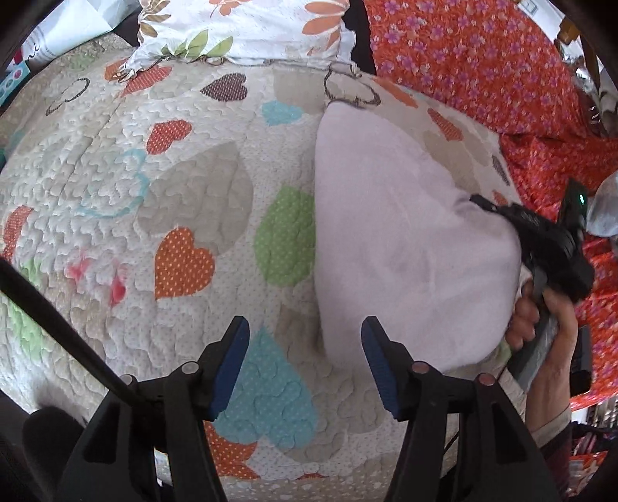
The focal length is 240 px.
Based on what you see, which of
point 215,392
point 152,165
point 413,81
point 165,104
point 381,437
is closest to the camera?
point 215,392

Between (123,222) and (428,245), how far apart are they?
0.270 meters

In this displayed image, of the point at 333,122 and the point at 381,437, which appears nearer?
the point at 381,437

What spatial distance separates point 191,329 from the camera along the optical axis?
157 mm

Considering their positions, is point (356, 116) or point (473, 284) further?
point (356, 116)

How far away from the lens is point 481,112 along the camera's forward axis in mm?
398

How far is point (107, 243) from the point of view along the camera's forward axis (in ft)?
0.526

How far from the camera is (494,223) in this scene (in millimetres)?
185

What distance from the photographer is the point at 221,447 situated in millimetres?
130

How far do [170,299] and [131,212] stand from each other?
0.099 meters

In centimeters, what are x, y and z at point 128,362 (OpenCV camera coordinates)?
(-13.7, 8.0, 13.2)

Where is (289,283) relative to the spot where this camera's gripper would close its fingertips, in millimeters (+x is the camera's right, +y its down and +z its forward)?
(-13, -16, 54)

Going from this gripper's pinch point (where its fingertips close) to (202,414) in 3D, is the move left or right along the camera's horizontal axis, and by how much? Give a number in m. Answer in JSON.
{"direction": "left", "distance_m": 0.033}

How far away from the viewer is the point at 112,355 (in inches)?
5.08

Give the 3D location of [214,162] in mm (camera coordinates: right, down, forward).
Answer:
(-92, -97, 214)

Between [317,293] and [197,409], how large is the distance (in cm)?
12.0

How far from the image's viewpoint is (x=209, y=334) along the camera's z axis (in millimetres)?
159

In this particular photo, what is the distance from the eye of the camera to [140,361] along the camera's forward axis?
0.136 meters

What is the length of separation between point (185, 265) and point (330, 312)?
11.9cm

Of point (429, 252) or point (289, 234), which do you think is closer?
point (429, 252)

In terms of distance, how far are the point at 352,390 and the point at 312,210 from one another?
15.9 centimetres

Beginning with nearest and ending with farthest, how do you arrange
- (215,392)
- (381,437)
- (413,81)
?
(215,392)
(381,437)
(413,81)

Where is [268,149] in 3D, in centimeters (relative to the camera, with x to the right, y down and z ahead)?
(-4.0, -11.6, 23.2)

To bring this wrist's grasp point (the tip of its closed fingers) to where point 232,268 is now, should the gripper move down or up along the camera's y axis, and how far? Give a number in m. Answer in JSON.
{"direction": "up", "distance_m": 0.027}

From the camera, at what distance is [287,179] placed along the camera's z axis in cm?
22.1

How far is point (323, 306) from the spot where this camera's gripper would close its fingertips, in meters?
0.034

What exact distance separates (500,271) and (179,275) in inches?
11.01
